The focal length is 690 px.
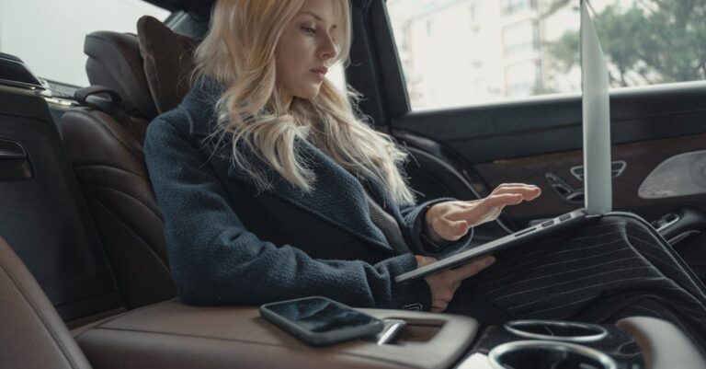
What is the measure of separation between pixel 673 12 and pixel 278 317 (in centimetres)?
167

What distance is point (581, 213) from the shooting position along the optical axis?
1.05m

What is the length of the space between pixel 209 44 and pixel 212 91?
6.6 inches

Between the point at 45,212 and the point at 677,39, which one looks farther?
the point at 677,39

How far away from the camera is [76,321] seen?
1257mm

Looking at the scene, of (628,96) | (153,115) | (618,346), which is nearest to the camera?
(618,346)

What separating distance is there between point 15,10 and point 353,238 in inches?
37.2

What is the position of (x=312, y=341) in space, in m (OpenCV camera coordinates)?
(-0.05, 0.17, 0.77)

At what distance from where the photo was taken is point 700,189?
1.85 m

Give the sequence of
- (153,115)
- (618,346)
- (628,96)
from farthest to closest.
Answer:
(628,96) > (153,115) > (618,346)

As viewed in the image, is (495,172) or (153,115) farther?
(495,172)

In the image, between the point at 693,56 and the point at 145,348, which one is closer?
the point at 145,348

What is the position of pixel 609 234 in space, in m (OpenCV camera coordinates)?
(0.41, 0.08, 1.11)

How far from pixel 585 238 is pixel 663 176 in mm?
888

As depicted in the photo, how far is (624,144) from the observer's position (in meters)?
1.90

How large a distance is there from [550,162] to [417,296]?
99cm

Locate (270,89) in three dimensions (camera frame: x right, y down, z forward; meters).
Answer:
(-0.16, -0.19, 1.36)

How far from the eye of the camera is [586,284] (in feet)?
3.63

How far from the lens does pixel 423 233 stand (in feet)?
4.63

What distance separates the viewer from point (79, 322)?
4.14ft

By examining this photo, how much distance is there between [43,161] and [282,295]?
0.60 m

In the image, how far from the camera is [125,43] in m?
1.48

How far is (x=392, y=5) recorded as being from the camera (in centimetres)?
221
